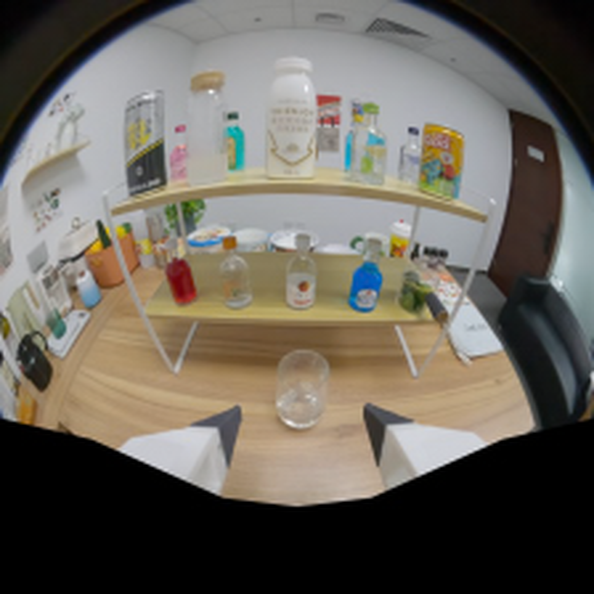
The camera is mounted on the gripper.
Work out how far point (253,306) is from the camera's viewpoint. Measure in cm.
32.0 centimetres
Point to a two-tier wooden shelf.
(298,308)
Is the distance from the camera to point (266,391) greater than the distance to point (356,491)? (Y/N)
Y
